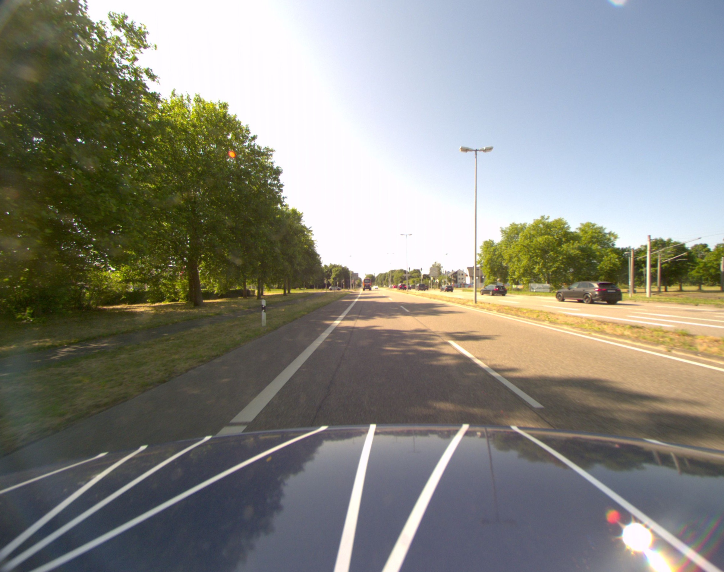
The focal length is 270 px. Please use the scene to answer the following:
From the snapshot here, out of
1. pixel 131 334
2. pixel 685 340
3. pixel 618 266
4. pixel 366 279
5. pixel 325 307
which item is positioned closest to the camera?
pixel 685 340

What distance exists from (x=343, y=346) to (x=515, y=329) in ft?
19.4

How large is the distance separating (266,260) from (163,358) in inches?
744

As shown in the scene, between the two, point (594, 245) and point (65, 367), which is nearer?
point (65, 367)

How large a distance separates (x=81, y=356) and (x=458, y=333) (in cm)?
1098

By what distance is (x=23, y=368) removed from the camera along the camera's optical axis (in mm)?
6939

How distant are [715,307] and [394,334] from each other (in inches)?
870

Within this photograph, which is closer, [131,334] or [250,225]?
[131,334]

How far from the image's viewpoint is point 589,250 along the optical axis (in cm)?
4686

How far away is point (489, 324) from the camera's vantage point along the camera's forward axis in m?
10.4

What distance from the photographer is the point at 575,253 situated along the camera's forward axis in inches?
1756

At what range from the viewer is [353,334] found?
9.23 meters

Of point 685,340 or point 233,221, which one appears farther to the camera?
point 233,221

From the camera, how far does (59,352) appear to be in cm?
853

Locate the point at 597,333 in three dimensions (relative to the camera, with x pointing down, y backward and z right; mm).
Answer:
(1370, -7596, 6811)

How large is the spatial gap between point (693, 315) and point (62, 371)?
23.5 meters

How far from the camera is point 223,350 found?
740 centimetres

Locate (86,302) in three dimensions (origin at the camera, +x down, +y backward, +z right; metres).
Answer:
(1.44, -24.64, -23.60)

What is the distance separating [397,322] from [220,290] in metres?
37.4

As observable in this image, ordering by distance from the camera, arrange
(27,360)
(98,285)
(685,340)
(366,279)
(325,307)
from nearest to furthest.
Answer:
(685,340) < (27,360) < (325,307) < (98,285) < (366,279)

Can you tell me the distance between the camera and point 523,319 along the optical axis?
35.7 ft

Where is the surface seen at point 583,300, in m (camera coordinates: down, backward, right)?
(1.03, -19.29, 16.20)

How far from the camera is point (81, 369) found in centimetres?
632
